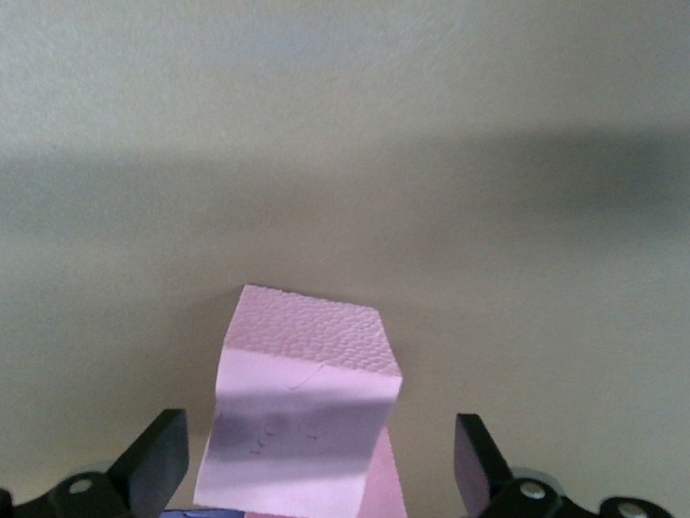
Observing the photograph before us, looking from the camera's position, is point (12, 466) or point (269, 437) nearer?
point (269, 437)

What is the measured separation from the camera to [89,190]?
0.177 m

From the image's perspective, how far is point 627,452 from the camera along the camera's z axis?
237mm

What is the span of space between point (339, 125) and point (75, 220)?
0.363ft

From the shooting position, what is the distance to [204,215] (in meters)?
0.183

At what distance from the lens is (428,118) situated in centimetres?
17.8

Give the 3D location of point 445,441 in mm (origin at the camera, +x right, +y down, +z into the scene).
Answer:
(50, 91, 226)

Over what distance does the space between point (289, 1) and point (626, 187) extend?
6.16 inches

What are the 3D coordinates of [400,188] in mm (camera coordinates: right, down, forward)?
(23, -29, 186)

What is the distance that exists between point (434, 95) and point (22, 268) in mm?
178

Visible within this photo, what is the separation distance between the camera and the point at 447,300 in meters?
0.202

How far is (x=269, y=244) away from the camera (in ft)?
0.619

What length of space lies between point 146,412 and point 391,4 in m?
0.200

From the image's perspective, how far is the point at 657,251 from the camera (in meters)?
0.203

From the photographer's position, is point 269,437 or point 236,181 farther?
point 236,181

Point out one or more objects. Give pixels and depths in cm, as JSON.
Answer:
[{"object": "pale pink block", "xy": [306, 407], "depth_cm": 14.5}]

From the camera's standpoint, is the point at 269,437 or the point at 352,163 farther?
the point at 352,163

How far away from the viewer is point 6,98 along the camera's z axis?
0.165 m
